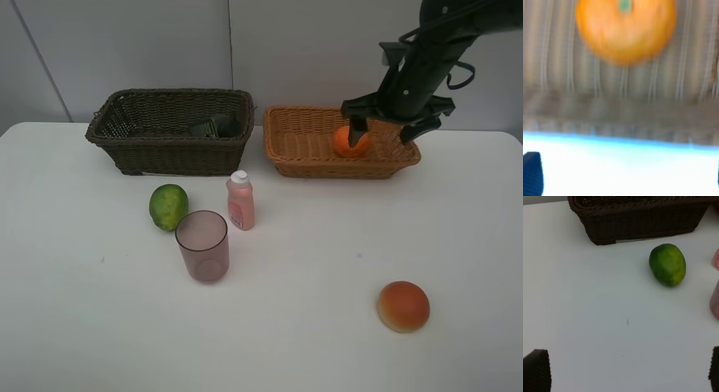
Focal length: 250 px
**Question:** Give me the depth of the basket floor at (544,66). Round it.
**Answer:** 24 cm

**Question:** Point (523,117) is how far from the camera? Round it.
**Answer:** 18 cm

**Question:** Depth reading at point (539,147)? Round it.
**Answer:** 24 cm

